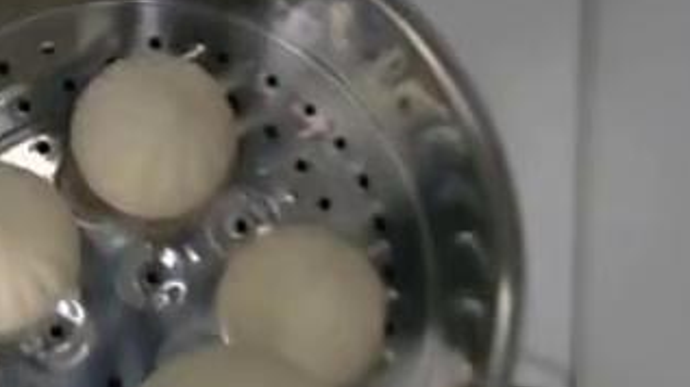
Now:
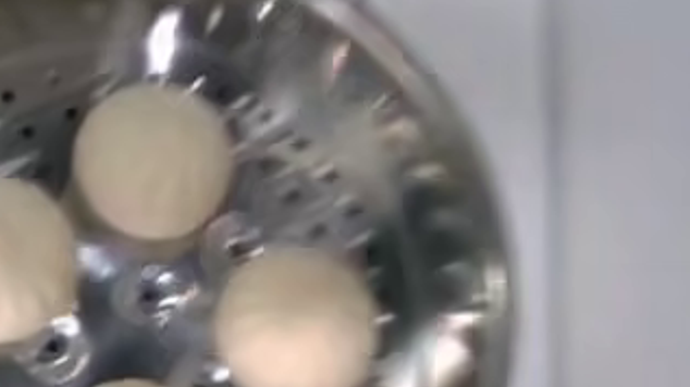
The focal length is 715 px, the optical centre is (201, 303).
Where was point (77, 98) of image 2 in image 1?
[74, 68]
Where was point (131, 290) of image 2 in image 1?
[133, 273]
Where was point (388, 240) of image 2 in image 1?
[400, 209]
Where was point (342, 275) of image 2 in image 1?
[347, 253]
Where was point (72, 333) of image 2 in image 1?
[76, 318]
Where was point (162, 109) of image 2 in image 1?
[159, 84]
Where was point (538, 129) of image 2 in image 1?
[568, 68]
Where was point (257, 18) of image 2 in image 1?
out of view
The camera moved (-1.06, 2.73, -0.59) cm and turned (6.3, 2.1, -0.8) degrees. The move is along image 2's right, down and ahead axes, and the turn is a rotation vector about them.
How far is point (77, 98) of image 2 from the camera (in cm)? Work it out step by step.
In image 1: (74, 68)
Lens distortion: small
With the camera's turn undone = (74, 68) rotated by (-6.3, -2.1, 0.8) degrees = (54, 149)
Parallax in y = 149 − 98 = 51 px
Pixels from centre = 149 − 303 = -154 px
Depth = (focal length × move down − pixels from centre × move ahead) ÷ parallax = (715 × 2.73 − (-154) × (-0.59)) ÷ 51 = (1951.95 − 90.86) ÷ 51 = 1861.09 ÷ 51 = 36.5 cm
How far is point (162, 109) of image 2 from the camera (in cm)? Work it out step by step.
In image 1: (159, 84)
Lens distortion: small
With the camera's turn undone = (159, 84) rotated by (-6.3, -2.1, 0.8) degrees = (137, 166)
Parallax in y = 166 − 109 = 57 px
Pixels from centre = 166 − 303 = -137 px
Depth = (focal length × move down − pixels from centre × move ahead) ÷ parallax = (715 × 2.73 − (-137) × (-0.59)) ÷ 57 = (1951.95 − 80.83) ÷ 57 = 1871.12 ÷ 57 = 32.8 cm
